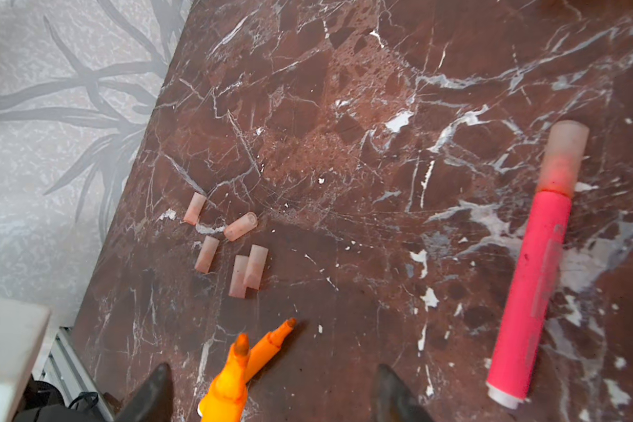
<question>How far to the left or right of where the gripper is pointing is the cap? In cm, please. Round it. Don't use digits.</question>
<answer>sixteen centimetres right</answer>
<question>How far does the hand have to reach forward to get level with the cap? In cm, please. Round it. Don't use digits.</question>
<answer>ten centimetres</answer>
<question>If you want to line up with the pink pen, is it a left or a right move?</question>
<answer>right</answer>
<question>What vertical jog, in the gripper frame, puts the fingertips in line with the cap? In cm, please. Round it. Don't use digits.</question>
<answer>two centimetres up</answer>
